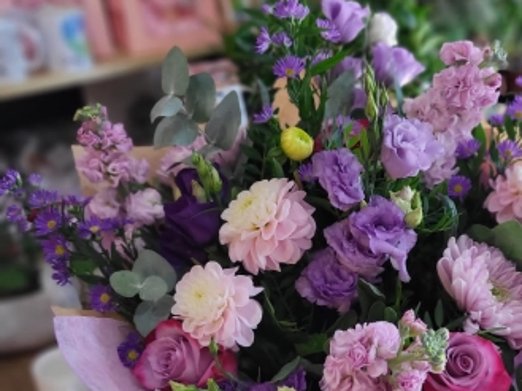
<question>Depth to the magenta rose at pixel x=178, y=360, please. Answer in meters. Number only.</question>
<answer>0.816</answer>
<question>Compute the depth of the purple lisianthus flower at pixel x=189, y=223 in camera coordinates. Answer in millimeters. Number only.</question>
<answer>830</answer>
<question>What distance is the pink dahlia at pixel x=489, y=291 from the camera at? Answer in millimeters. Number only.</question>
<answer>790</answer>
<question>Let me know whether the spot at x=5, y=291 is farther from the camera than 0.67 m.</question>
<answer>Yep.</answer>
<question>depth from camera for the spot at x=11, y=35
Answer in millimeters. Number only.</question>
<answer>1515</answer>
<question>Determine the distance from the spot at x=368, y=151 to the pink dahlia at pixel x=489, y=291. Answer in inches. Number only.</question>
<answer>5.8</answer>
